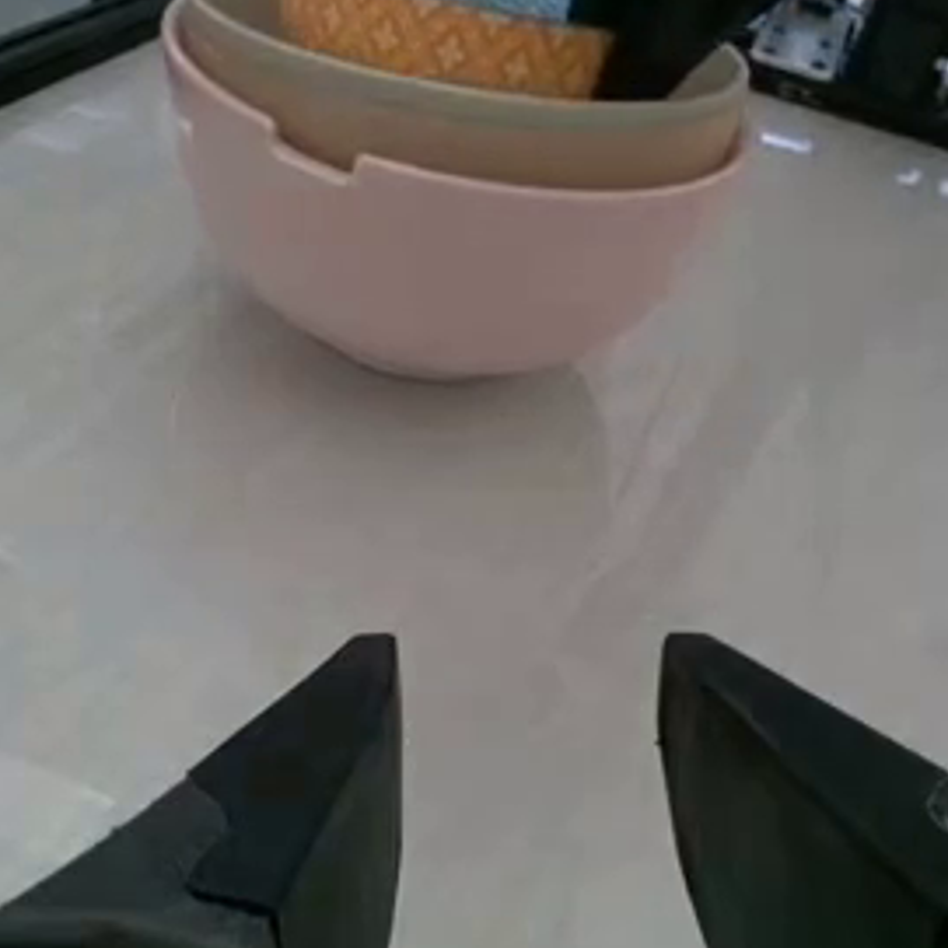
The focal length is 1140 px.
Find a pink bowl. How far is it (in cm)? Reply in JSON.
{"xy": [435, 257], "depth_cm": 29.3}
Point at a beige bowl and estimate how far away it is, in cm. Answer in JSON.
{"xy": [662, 127], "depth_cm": 29.1}
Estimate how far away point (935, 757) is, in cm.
28.4
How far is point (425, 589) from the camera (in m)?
0.298
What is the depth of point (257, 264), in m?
0.322
